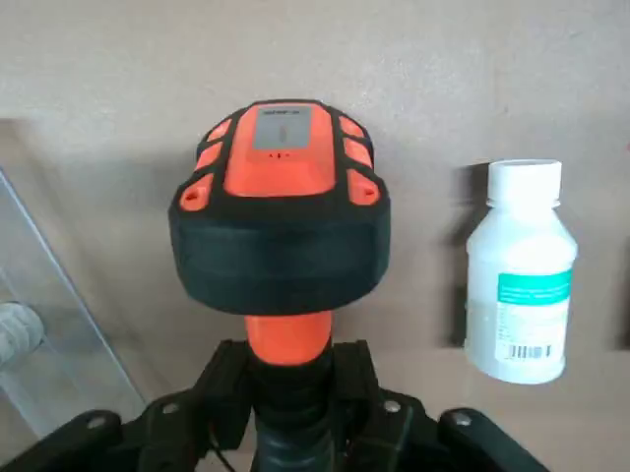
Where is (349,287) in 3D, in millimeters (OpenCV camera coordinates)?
(7, 11, 89)

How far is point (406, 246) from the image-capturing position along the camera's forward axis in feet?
0.661

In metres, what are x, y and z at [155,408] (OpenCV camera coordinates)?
(-0.043, 0.045, 0.101)

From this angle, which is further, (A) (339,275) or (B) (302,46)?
(B) (302,46)

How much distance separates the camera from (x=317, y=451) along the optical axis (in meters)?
0.131

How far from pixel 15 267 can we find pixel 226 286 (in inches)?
7.52

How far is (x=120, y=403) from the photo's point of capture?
23.3cm

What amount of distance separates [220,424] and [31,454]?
4.4 cm

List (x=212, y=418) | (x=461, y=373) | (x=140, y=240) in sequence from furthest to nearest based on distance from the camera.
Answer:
(x=461, y=373) > (x=140, y=240) > (x=212, y=418)

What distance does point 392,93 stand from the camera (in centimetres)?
18.0

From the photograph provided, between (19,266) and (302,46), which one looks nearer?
(302,46)

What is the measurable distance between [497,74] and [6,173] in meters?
0.249

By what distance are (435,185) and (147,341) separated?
0.601ft

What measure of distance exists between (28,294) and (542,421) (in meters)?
0.314

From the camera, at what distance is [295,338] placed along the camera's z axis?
0.109 metres

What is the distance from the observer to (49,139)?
7.44 inches

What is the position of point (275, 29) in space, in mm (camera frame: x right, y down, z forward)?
(-20, -97, 173)

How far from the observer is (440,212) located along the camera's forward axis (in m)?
0.196

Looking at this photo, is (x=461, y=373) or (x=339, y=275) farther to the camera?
(x=461, y=373)

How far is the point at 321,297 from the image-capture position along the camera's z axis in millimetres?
88

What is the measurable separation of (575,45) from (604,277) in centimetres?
12.1

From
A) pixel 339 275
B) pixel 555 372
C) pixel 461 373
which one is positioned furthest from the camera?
pixel 461 373

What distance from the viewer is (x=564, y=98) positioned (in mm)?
180
